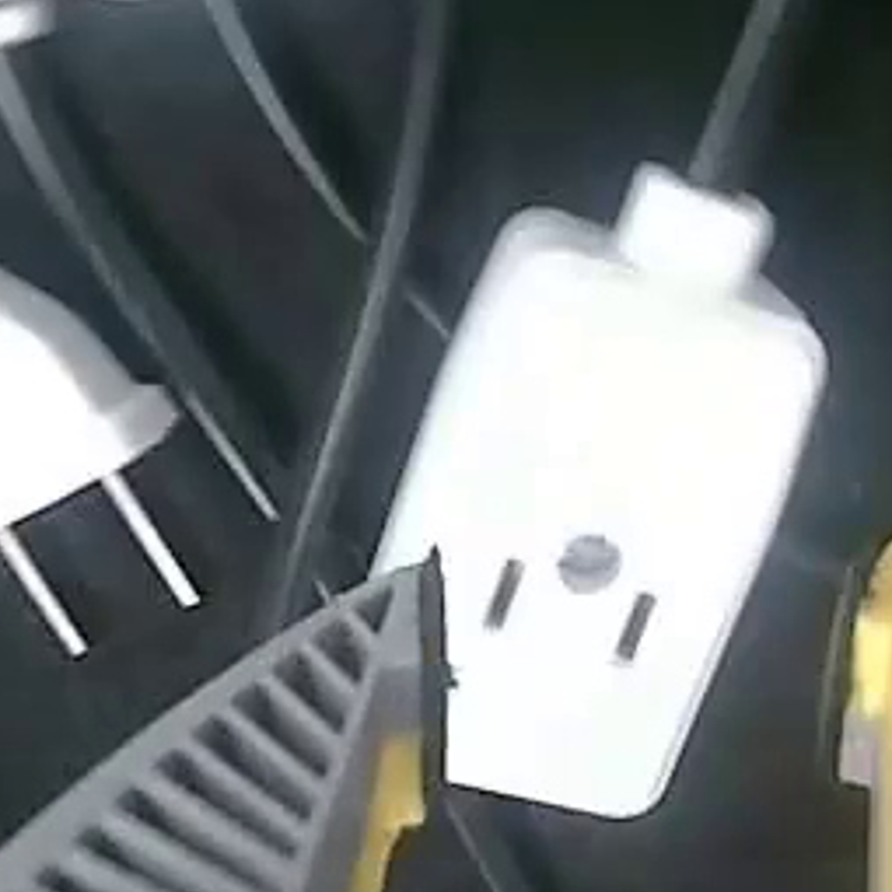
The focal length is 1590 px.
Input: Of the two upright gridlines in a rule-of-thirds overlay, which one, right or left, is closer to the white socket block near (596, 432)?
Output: right
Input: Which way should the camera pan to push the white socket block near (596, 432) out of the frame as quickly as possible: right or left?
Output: left
